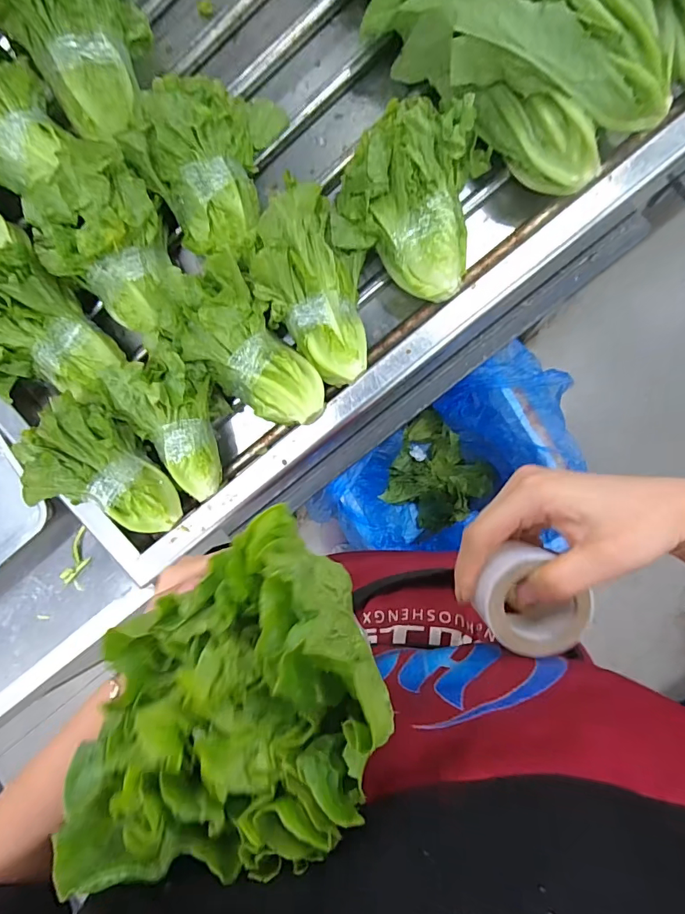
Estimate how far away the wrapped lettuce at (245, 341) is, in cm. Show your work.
Edge pixels: (174, 266), (292, 425)
True size ≈ 22.1 cm
Apparent size = √((292 − 174)² + (425 − 266)²) = 198 px
Focal length ≈ 440 px
Depth = focal length × true size / apparent size = 440 × 22.1 / 198 = 49.1 cm
